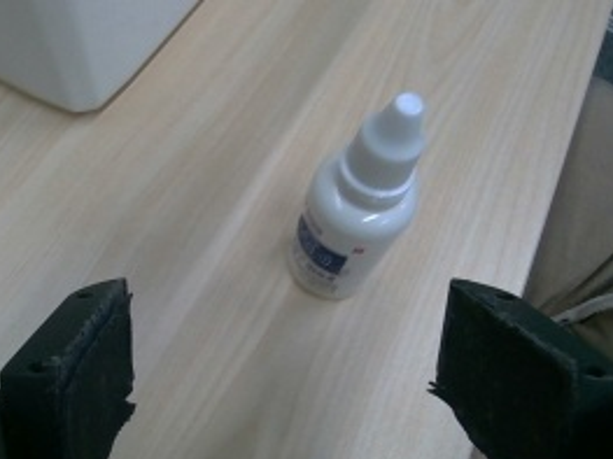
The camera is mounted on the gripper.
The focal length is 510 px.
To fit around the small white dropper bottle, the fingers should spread 29 mm.
